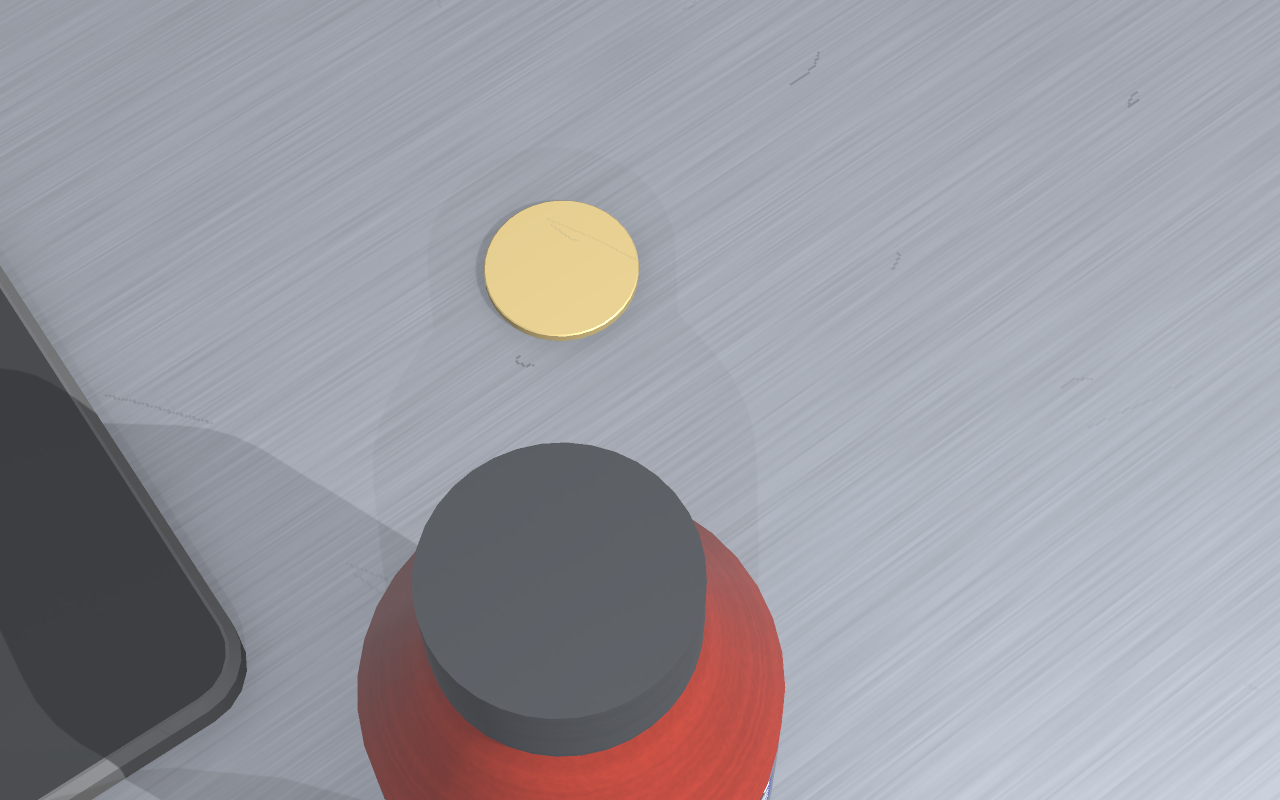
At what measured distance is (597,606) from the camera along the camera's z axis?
22.7 cm

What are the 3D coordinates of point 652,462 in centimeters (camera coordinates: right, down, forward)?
(0.2, 1.0, 35.4)

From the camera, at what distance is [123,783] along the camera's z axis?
0.332m

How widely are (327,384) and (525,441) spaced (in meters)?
0.033

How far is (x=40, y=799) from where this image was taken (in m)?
0.323

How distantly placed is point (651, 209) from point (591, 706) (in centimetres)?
16.3

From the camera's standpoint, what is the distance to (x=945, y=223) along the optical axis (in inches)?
14.63

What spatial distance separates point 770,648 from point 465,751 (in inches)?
1.53

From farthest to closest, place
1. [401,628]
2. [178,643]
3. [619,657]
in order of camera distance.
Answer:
[178,643], [401,628], [619,657]

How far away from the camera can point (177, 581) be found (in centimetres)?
33.7

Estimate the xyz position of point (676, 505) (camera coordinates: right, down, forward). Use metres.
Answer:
(0.004, 0.011, 0.232)

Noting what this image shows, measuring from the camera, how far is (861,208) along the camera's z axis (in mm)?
373

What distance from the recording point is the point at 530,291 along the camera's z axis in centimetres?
36.5

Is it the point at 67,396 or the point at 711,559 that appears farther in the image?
the point at 67,396

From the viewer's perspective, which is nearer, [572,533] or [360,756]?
[572,533]

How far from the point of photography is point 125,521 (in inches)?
13.43

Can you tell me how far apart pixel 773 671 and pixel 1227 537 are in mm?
119
